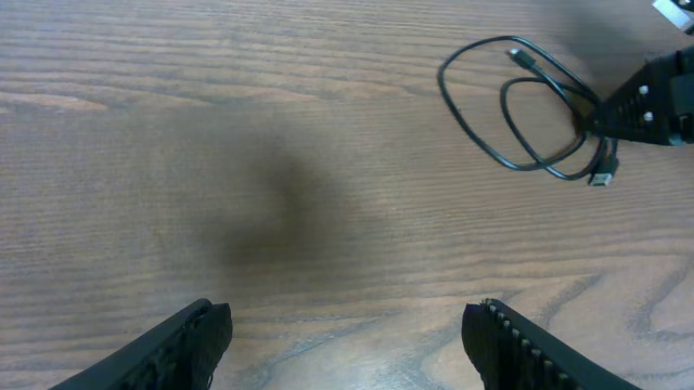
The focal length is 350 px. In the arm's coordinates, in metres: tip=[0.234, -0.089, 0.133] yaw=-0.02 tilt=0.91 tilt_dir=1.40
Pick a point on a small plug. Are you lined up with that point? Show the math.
Small plug: pixel (605, 169)
Where the gripper would land, going straight down: (304, 342)
Gap right in the image ≈ 0.269 m
Gap up in the image ≈ 0.151 m
Image right, in the arm's axes = (cos(yaw), sin(yaw)) = (cos(-0.02), sin(-0.02)) = (1.000, -0.020)
Image up, in the arm's axes = (-sin(yaw), cos(yaw)) = (0.020, 1.000)
Move = gap right × image right + gap up × image up = 0.269 × (1.000, -0.020) + 0.151 × (0.020, 1.000) = (0.272, 0.146) m
Target = tip + move = (0.234, -0.089) + (0.272, 0.146) = (0.506, 0.057) m
Distance to move = √(0.272² + 0.146²) = 0.309 m
Lined up (within 0.02 m)? 0.309 ≥ 0.02, so no
